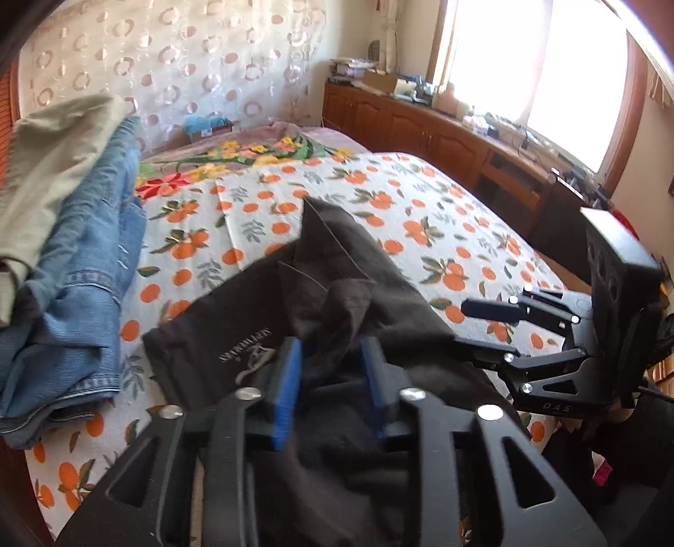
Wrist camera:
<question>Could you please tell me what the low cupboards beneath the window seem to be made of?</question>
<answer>Brown wood</answer>
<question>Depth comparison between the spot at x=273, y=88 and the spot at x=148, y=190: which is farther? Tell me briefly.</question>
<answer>The spot at x=273, y=88 is further away.</answer>
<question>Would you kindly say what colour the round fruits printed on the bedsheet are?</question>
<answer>The printed fruits are orange.</answer>
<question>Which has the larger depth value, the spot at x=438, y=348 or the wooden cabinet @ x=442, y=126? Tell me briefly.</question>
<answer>That would be the wooden cabinet @ x=442, y=126.</answer>
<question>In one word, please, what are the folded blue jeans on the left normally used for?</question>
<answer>Wearing</answer>
